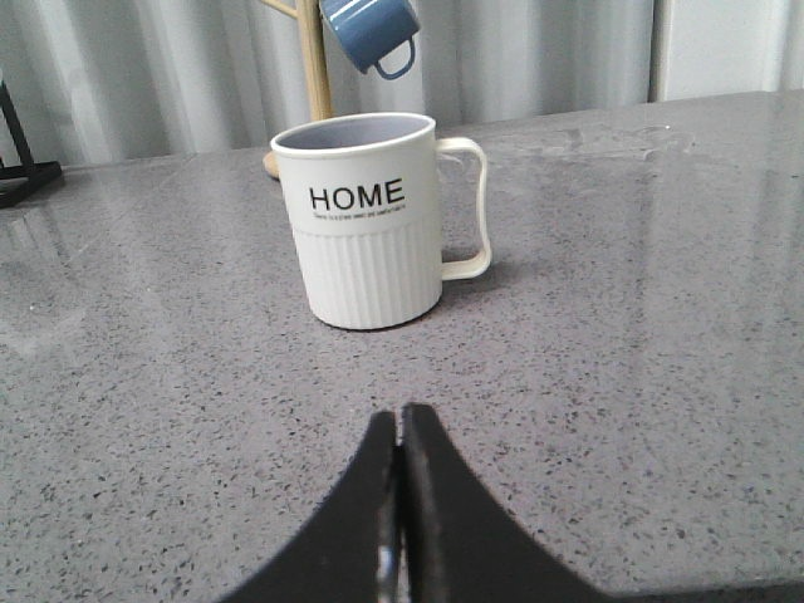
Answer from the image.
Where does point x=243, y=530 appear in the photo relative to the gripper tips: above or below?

Below.

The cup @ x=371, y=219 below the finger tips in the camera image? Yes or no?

No.

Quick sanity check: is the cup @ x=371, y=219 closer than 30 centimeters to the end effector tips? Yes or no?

Yes.

